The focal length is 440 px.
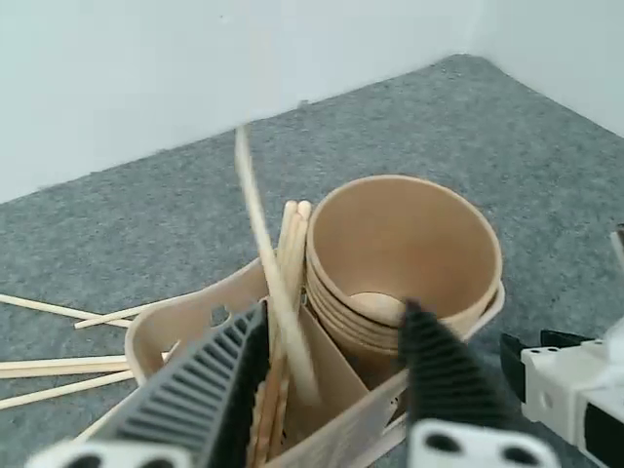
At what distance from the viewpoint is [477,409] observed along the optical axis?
83 mm

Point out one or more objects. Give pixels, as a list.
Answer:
- bare white wall [147, 68]

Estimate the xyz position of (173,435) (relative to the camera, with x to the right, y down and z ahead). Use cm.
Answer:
(-2.3, 3.6, 7.9)

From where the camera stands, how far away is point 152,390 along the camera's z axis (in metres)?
0.089

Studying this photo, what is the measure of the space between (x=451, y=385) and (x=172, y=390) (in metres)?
0.057

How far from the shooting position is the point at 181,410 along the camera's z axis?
8.5 centimetres

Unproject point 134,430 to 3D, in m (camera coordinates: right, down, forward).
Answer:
(-0.030, 0.035, 0.079)

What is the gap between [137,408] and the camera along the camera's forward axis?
8.4cm

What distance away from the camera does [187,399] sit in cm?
8.9

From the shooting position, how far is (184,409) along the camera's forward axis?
0.281 feet

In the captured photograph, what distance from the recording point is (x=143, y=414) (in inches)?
3.27

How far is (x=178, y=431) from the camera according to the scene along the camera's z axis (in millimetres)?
80
